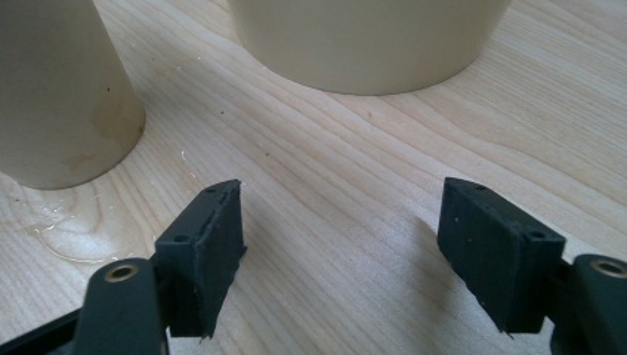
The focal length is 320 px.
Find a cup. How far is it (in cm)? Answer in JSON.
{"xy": [363, 48], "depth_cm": 11.8}
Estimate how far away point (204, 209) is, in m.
0.07
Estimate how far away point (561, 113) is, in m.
0.13
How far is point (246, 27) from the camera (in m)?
0.14
